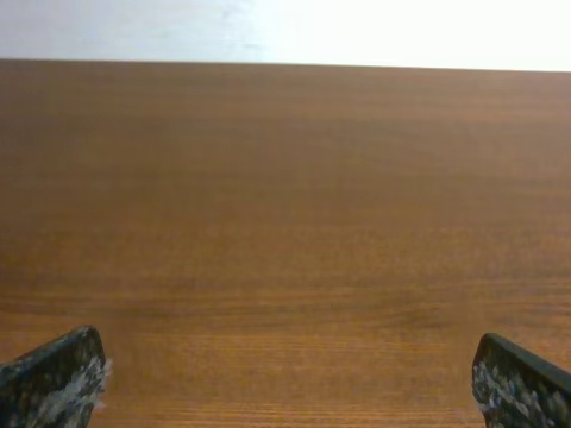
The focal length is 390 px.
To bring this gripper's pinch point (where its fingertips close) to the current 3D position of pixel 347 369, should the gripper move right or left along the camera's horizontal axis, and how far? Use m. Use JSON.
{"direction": "right", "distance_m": 0.039}

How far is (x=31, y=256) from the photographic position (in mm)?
314

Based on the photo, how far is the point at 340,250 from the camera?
12.65 inches

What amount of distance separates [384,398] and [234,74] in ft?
1.514

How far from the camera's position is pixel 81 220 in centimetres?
34.2

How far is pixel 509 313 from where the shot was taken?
0.915 feet

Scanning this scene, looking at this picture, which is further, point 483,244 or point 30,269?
point 483,244

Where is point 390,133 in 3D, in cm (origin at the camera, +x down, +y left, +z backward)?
(-9.3, -12.2, -44.5)

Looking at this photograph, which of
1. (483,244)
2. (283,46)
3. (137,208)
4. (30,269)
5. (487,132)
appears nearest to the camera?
(30,269)

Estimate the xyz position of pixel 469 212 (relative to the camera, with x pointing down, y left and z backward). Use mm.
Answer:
(-2, -171, -354)

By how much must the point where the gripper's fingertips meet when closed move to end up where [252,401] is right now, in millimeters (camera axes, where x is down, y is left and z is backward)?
(81, 22, -141)

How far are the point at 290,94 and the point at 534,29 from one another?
35.9 cm

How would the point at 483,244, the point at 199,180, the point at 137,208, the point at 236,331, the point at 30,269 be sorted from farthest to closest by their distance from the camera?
the point at 199,180, the point at 137,208, the point at 483,244, the point at 30,269, the point at 236,331

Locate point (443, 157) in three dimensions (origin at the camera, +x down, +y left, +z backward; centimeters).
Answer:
(-6.1, -17.1, -41.5)

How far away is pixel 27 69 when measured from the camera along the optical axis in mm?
552

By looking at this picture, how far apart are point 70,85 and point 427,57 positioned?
1.645ft

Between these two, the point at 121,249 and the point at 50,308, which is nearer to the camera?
the point at 50,308

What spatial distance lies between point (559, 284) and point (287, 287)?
0.216 meters

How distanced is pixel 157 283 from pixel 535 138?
1.449 ft

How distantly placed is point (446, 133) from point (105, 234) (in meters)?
0.378

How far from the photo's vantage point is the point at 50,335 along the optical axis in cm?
26.5

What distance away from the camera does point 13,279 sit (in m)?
0.298

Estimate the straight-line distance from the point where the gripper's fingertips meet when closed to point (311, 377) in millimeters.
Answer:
167

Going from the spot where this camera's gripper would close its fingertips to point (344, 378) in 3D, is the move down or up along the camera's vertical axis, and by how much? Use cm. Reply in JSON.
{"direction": "down", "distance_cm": 7.2}

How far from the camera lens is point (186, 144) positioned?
425 mm

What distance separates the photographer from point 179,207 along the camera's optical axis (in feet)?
1.168

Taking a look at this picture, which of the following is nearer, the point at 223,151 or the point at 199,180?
the point at 199,180
